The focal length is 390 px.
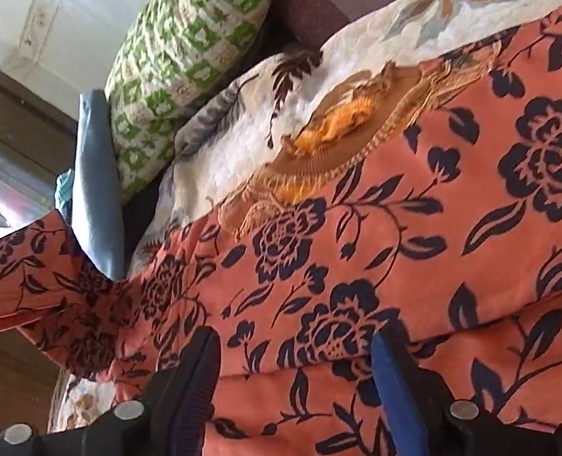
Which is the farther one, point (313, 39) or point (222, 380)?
point (313, 39)

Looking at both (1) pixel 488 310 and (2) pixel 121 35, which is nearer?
(1) pixel 488 310

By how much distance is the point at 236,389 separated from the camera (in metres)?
0.257

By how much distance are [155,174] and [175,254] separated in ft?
0.791

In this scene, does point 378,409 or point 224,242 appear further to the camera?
point 224,242

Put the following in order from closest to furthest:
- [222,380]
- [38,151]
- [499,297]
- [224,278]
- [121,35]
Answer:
1. [499,297]
2. [222,380]
3. [224,278]
4. [121,35]
5. [38,151]

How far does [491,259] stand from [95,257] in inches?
22.60

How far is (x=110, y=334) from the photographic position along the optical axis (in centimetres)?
41.6

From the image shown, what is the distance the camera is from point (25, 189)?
3.279ft

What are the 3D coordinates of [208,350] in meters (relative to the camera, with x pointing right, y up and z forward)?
(-0.021, -0.036, 0.110)

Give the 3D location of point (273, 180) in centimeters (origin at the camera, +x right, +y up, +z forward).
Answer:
(-0.7, 4.0, 33.2)

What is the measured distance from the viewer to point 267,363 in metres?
0.237

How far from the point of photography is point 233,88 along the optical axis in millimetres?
501

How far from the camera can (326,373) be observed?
21.0cm

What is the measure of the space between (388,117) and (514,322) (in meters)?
0.179

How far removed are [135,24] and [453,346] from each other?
2.141 feet

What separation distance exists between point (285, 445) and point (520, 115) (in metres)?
0.228

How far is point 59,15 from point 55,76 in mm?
268

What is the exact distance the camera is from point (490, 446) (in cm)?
6.1

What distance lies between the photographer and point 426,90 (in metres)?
0.257

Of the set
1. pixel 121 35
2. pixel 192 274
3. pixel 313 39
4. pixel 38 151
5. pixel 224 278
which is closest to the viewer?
pixel 224 278

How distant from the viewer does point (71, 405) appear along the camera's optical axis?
0.495 meters

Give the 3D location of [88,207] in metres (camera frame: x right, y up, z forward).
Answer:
(-0.308, 0.033, 0.573)
